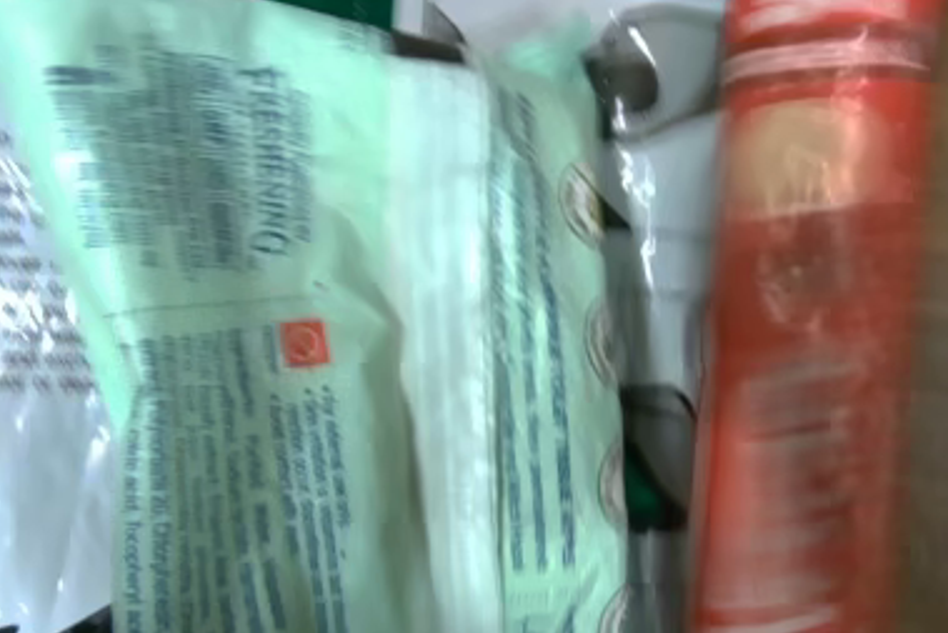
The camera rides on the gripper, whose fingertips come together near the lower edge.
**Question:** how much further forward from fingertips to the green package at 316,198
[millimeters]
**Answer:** 25 millimeters

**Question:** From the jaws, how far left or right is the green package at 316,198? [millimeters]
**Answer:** 33 millimeters to the left

